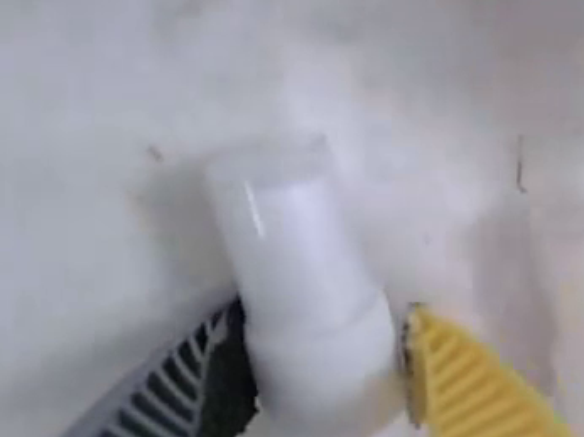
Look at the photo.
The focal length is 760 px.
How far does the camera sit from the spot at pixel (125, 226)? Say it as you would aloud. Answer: Five inches
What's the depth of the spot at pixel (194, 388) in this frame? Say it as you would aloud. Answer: Four inches
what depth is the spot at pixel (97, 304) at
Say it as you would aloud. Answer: Five inches
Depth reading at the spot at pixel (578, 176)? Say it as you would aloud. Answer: Six inches
